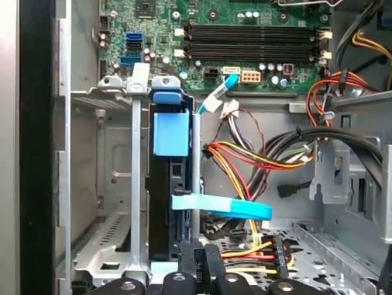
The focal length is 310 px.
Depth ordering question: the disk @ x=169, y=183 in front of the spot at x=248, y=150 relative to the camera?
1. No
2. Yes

2

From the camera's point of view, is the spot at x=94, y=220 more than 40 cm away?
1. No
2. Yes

1

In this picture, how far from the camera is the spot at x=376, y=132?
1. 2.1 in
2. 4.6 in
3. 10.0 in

3

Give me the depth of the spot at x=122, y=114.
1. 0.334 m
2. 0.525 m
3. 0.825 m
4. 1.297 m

1

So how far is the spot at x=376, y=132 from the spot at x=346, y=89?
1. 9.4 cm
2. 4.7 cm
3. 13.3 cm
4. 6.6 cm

4

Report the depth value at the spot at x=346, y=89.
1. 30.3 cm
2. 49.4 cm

1

